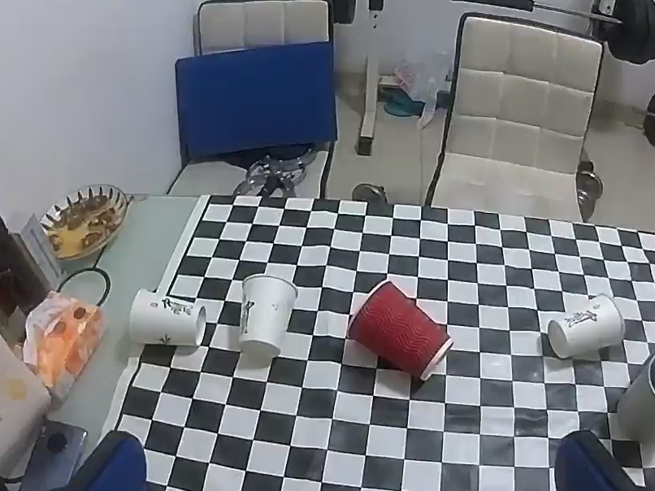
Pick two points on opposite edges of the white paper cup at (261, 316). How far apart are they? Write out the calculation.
Physical size ~ 10.2 cm
Edge pixels: (251, 352), (274, 276)
Size in the image = sqrt((274 - 251)**2 + (352 - 276)**2) = 79 px
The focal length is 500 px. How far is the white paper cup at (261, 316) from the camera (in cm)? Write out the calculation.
Depth = focal length * physical size / size in the image = 500 * 10.2 / 79 = 64.6 cm
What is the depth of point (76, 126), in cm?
84.8
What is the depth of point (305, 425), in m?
0.584
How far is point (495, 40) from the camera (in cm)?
118.9
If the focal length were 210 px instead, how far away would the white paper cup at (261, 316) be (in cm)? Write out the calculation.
Depth = focal length * physical size / size in the image = 210 * 10.2 / 79 = 27.1 cm
